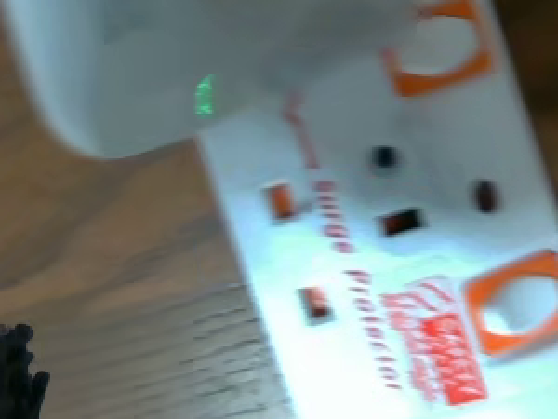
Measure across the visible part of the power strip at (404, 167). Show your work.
Physical size ≈ 6.5 cm
Edge pixels: (230, 225), (529, 127)
Size in pixels = sqrt((529 - 230)^2 + (225 - 127)^2) = 315 px
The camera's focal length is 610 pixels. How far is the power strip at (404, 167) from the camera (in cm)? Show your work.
Distance from the camera = focal length * physical size / size in pixels = 610 * 6.5 / 315 = 12.6 cm
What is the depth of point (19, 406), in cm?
9.2
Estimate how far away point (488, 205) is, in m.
0.121
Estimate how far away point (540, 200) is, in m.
0.121
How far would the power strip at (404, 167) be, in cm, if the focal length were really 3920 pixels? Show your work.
Distance from the camera = focal length * physical size / size in pixels = 3920 * 6.5 / 315 = 80.9 cm
